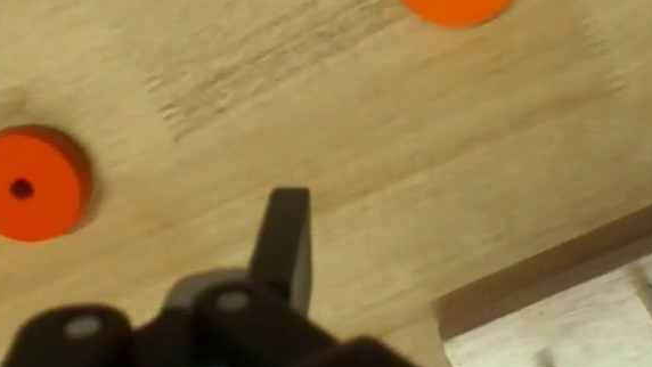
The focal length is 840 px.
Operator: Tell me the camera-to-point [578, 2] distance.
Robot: about 243 mm
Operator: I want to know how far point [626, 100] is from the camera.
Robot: about 253 mm
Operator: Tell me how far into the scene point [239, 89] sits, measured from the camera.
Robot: about 257 mm
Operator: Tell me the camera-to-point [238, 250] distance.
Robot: about 277 mm
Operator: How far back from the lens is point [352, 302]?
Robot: about 282 mm
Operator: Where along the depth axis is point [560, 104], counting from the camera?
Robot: about 254 mm
